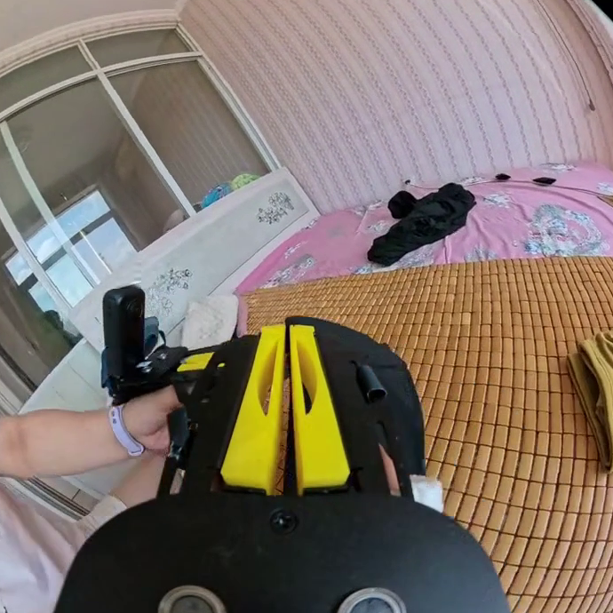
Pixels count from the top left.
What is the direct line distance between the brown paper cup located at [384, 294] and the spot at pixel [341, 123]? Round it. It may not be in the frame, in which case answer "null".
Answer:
null
How far is the spot at pixel [73, 386] from the spot at pixel [298, 170]? Round it.
Answer:
About 2.3 m.
Point to the mat, then give the depth in m. It may not be in the frame, in which case answer "null".
Answer:
[497, 389], 0.4 m
